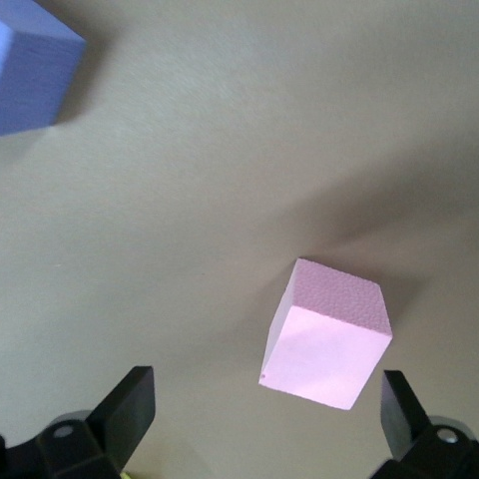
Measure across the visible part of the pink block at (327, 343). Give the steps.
Actual size ≈ 8.4 cm
Edge pixels: (308, 399), (351, 275)
Size in pixels = √((351 - 308)² + (399 - 275)²) = 131 px
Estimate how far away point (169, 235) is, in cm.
26.5
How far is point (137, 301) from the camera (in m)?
0.289
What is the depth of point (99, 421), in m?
0.114
